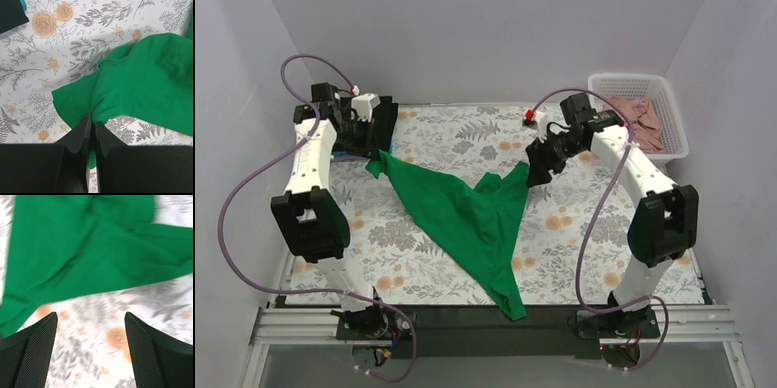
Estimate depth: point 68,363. The camera is 35.6 cm from point 68,363.
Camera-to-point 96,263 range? 28.4 cm from the camera.
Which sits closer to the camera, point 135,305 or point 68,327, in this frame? Point 135,305 sits closer.
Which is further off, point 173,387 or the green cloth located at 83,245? The green cloth located at 83,245 is deeper.
